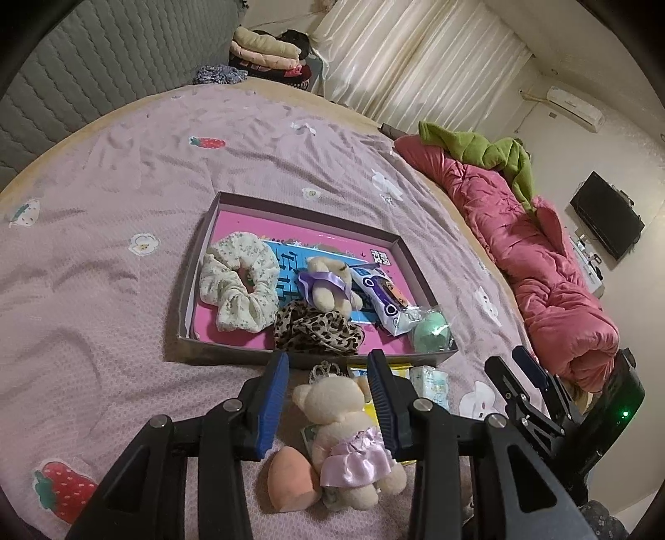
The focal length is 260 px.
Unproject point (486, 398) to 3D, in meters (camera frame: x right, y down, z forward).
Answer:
(0.232, 0.160, 0.300)

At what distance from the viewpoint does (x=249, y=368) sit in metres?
0.20

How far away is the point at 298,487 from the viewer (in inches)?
5.27

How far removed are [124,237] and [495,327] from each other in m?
0.62

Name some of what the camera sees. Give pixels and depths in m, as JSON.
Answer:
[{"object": "peach sponge", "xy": [291, 477], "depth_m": 0.140}, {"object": "leopard-print scrunchie", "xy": [316, 328], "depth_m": 0.185}, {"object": "pink skirt", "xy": [356, 464], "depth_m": 0.142}, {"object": "small bear", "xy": [328, 287], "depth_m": 0.229}, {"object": "green sponge", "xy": [430, 332], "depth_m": 0.277}, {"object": "shallow box", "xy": [310, 215], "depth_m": 0.366}]

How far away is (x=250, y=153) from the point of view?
42.9 centimetres

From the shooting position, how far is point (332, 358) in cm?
21.1

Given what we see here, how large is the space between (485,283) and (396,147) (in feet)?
2.61

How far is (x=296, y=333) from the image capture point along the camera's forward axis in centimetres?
20.7

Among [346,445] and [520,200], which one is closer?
[346,445]

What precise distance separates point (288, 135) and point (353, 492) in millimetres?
692

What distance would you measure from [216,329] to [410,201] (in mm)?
572

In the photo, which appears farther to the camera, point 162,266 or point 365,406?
point 162,266

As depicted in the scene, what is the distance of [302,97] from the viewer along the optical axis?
3.583 ft

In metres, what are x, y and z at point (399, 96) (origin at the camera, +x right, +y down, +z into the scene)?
(0.758, -2.110, 2.104)

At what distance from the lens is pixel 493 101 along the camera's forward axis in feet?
6.58

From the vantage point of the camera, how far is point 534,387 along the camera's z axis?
0.37 meters

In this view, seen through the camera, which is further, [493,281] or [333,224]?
[493,281]
